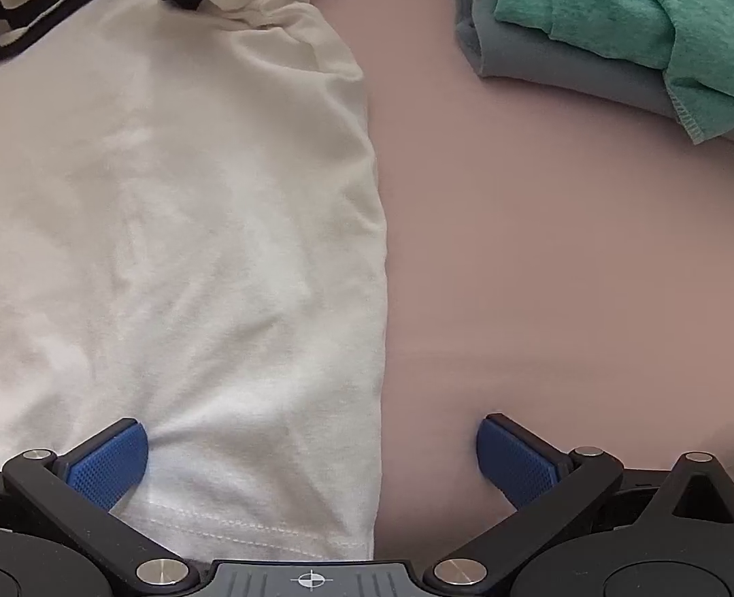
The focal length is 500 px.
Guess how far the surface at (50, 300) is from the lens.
about 155 mm

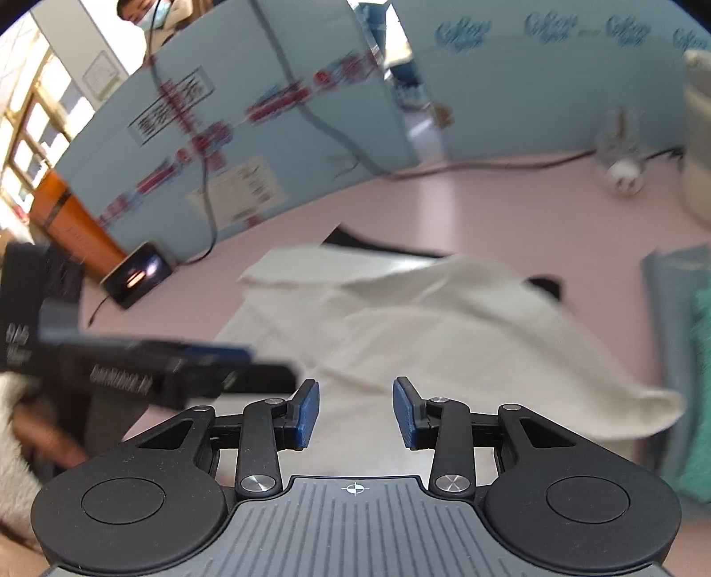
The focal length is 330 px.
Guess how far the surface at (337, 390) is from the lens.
about 220 mm

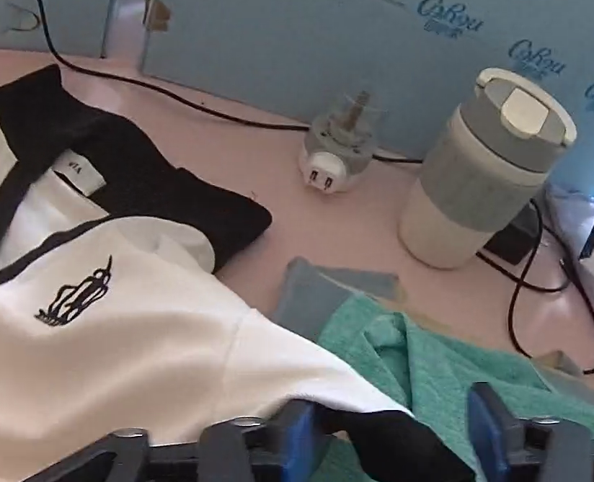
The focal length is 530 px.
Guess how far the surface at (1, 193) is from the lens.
about 322 mm

